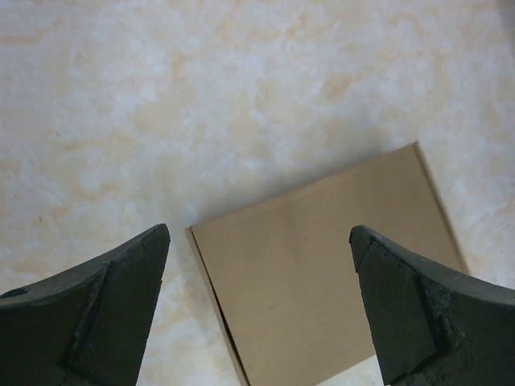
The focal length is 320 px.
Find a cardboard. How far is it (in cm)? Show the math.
Pixel: (276, 265)
Opposite edges: (302, 188), (365, 358)
Size in the image = √((365 − 302)² + (358 − 188)²) = 181 px
Real size ≈ 17.8 cm
Depth = focal length × real size ÷ size in the image = 320 × 17.8 ÷ 181 = 31.5 cm
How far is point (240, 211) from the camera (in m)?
0.300
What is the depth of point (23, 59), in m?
0.340
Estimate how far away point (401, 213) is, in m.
0.327
